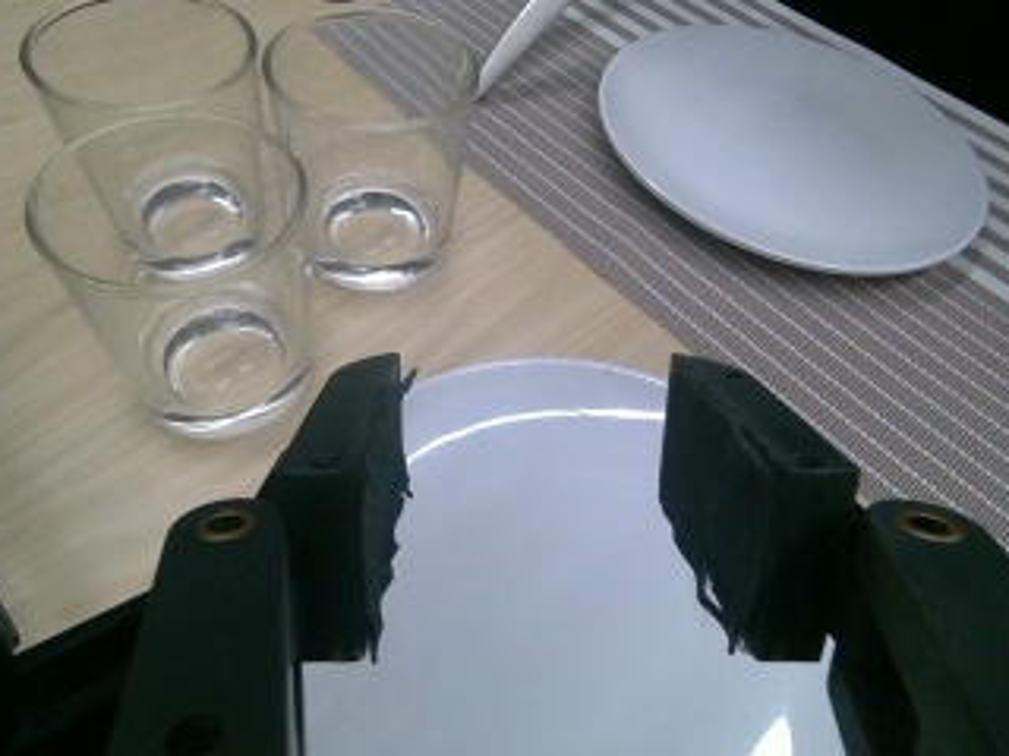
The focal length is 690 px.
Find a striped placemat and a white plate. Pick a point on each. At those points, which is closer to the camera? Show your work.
Striped placemat: pixel (963, 370), depth: about 29.5 cm
White plate: pixel (783, 143), depth: about 36.9 cm
Comparison: 29.5 < 36.9
Closer to the camera: striped placemat
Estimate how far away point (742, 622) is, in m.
0.08
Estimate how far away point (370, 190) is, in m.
0.24
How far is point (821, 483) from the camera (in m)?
0.07
